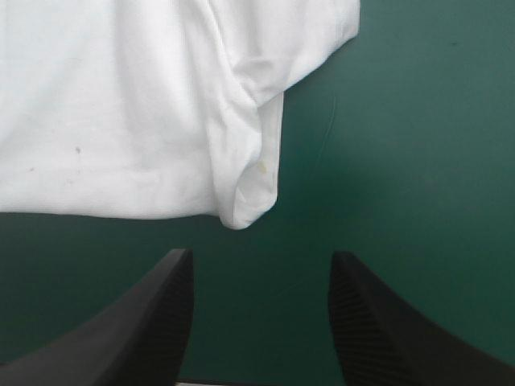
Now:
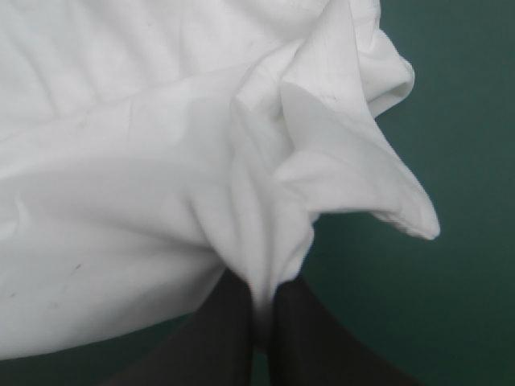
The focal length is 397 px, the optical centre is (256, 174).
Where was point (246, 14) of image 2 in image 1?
out of view
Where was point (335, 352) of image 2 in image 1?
on the gripper
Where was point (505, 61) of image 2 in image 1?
out of view
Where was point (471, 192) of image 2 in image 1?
out of view
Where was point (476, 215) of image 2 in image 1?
out of view
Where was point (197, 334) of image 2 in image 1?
on the gripper
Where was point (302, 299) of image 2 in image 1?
on the gripper
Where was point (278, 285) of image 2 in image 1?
on the gripper
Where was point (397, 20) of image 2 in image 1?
out of view
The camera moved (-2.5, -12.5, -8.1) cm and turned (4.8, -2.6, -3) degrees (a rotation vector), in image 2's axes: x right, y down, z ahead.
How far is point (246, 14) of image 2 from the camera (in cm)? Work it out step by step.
Match in image 1: out of view, so can't triangulate
Depth by eye ≈ 23.6 cm
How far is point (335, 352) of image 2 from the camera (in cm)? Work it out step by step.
Match in image 1: it moves with the camera, so can't triangulate
Depth by eye ≈ 6.9 cm
